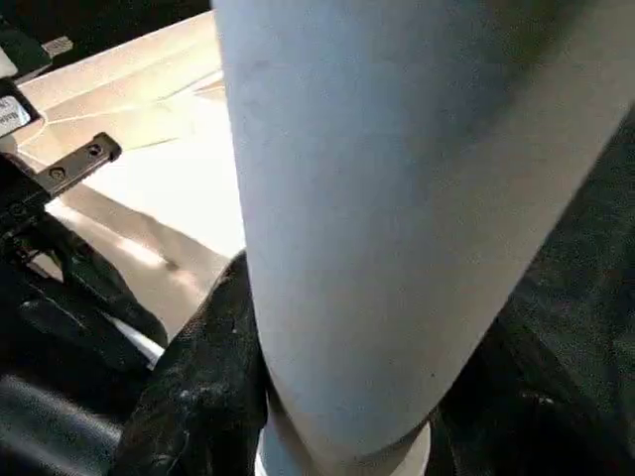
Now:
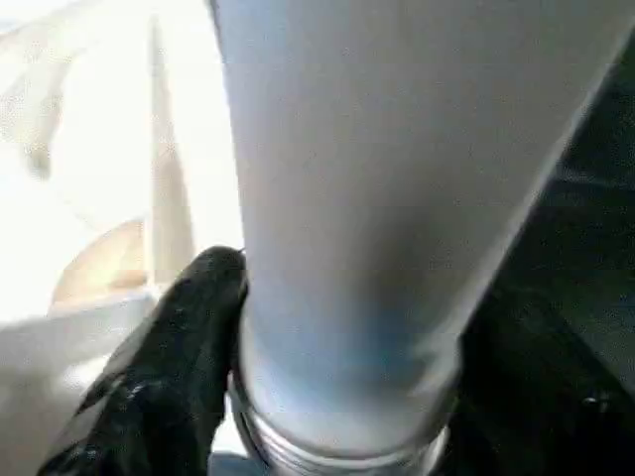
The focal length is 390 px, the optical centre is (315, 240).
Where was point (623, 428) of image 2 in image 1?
on the gripper
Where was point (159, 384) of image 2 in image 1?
on the gripper
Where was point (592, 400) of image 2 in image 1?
on the gripper
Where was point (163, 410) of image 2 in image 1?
on the gripper
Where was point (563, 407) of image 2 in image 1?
on the gripper
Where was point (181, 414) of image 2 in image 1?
on the gripper
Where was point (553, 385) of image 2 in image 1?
on the gripper
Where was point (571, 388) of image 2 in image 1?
on the gripper
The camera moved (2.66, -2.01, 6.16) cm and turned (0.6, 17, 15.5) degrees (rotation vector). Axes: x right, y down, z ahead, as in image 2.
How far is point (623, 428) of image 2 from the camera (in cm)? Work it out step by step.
In image 1: it moves with the camera, so can't triangulate
Depth by eye ≈ 5.4 cm
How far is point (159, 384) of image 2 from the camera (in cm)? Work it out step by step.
In image 1: it moves with the camera, so can't triangulate
Depth by eye ≈ 5.9 cm
